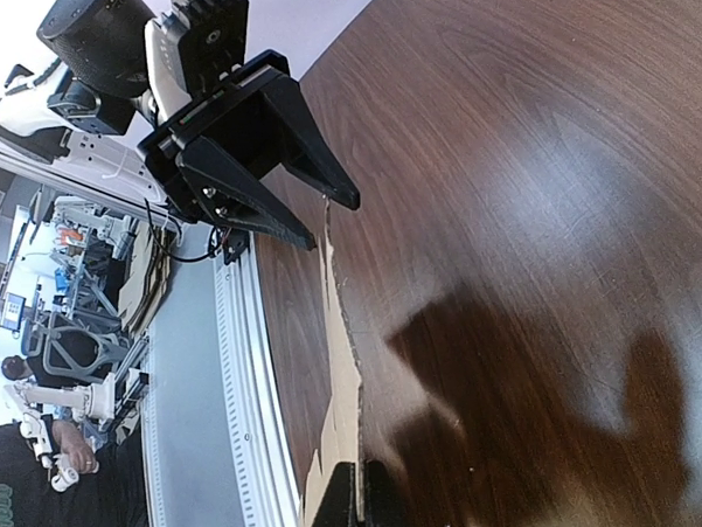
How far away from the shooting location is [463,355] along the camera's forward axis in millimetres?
316

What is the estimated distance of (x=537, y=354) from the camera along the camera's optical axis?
27.0 centimetres

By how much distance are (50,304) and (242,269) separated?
9.967 ft

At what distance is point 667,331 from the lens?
8.07 inches

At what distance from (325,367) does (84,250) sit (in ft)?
11.453

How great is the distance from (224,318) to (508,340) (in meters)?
0.464

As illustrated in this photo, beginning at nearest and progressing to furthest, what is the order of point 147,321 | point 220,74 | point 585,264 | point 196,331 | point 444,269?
point 220,74 → point 585,264 → point 444,269 → point 196,331 → point 147,321

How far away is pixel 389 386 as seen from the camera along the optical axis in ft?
1.181

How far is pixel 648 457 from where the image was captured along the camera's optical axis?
185 mm

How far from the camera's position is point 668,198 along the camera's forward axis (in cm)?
22.6

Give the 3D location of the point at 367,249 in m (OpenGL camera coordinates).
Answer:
(0.018, 0.015, -0.437)

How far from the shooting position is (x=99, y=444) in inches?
35.68

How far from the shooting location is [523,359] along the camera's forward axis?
0.910ft

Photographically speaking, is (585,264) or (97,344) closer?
(585,264)

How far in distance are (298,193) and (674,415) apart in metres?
0.524

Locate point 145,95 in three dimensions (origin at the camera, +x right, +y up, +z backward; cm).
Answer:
(-14.0, 11.5, -22.9)

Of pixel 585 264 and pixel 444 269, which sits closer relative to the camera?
pixel 585 264

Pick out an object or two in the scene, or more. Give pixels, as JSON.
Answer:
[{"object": "thin cardboard", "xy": [343, 406]}]
